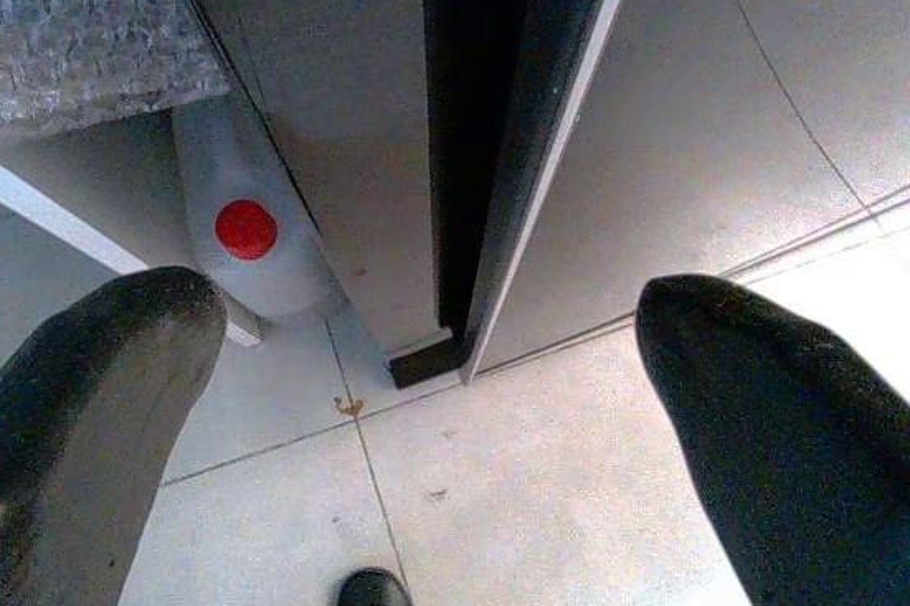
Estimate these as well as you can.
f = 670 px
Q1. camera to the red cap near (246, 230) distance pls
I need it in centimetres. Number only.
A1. 51.2

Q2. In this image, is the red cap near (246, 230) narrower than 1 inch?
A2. No

